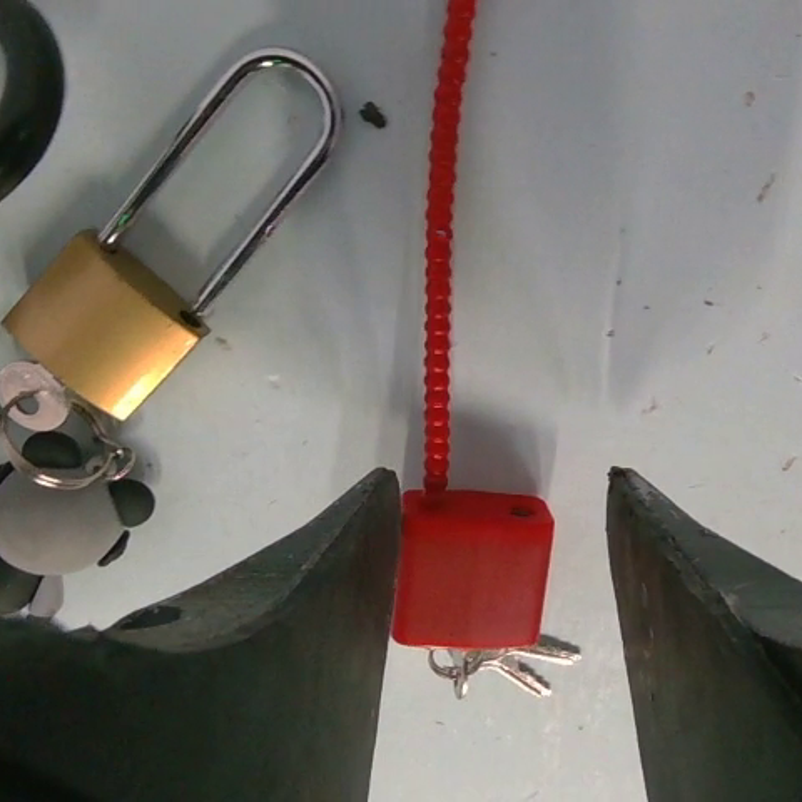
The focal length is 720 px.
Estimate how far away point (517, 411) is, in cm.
16.0
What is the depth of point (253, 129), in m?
0.14
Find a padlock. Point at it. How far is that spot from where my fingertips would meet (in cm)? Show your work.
Where the fingertips would meet: pixel (504, 487), depth ≈ 14.9 cm
Padlock: pixel (101, 321), depth ≈ 13.9 cm
Ahead = object depth − fingertip depth = 13.9 − 14.9 = -1.0 cm
Right of the fingertips ≈ -7.8 cm
Down from the fingertips ≈ -3.3 cm
Total distance = √(ahead² + right² + down²) = √((-1.0)² + (-7.8)² + (-3.3)²) = 8.5 cm
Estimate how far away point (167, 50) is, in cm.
13.4
